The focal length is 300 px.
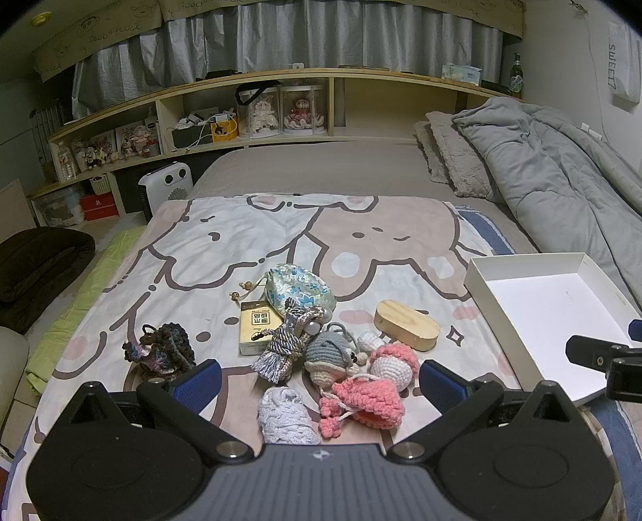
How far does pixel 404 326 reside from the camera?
0.37 meters

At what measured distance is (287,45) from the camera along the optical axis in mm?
1020

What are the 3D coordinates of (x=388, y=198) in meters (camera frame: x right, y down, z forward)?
(0.158, -0.218, 0.659)

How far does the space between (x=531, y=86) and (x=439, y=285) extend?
4.667ft

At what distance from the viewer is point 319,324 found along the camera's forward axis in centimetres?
31.5

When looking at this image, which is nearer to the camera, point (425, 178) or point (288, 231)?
point (288, 231)

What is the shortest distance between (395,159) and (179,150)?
881mm

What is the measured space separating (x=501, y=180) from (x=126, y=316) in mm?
904

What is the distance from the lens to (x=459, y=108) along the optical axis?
1.15 meters

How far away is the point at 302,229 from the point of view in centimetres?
57.3

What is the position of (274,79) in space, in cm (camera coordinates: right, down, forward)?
(-17.1, -79.8, 90.4)

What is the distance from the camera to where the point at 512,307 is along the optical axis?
40.4cm

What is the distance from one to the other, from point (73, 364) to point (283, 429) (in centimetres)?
30.2

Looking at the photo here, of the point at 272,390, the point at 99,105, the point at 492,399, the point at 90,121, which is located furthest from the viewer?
the point at 99,105

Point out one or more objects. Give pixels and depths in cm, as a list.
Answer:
- cartoon blanket (225,241): 54.3 cm
- grey crochet toy (327,355): 30.5 cm
- heater (165,186): 98.5 cm
- floral pouch (299,287): 39.2 cm
- pink crochet bag (371,399): 27.3 cm
- small card box (258,328): 35.2 cm

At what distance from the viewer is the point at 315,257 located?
50.3 cm

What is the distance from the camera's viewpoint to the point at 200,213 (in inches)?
24.19

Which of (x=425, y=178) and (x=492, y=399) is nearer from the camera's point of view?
(x=492, y=399)
